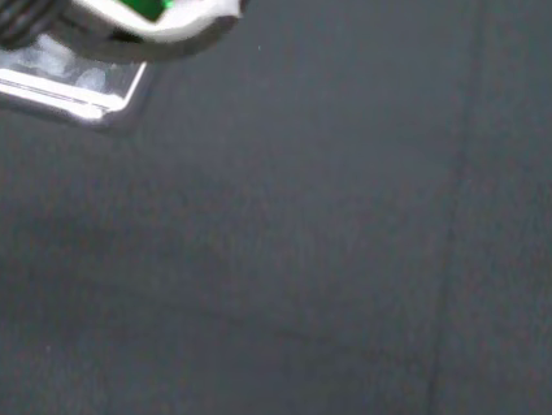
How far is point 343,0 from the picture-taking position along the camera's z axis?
431 mm

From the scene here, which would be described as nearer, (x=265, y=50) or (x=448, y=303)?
(x=448, y=303)

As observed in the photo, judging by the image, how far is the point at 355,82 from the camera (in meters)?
0.399

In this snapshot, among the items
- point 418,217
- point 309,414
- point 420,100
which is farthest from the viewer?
point 420,100

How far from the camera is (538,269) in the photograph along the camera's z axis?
347 mm

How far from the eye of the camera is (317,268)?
33.6cm

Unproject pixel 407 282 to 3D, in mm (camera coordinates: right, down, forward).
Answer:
(56, 32, 337)

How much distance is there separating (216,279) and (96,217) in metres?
0.058

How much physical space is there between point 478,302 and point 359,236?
5.8cm

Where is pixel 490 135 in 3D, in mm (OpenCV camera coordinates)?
(104, -35, 388)

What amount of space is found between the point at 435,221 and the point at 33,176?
0.178 metres

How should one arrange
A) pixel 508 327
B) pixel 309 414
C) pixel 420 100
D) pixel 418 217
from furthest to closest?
pixel 420 100 > pixel 418 217 > pixel 508 327 > pixel 309 414

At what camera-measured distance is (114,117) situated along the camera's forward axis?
37.0 cm

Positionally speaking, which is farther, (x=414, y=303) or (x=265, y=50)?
(x=265, y=50)

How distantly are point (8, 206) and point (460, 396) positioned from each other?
0.201 metres

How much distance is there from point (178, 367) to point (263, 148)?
0.375 feet

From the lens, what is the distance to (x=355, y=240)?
1.135 feet

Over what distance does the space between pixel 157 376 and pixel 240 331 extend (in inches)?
1.47

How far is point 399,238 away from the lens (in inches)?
13.74

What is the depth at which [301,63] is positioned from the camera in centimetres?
40.2

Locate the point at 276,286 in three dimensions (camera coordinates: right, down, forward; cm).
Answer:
(0.0, 3.3, 32.9)

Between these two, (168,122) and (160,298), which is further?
(168,122)

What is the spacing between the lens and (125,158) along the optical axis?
14.07 inches
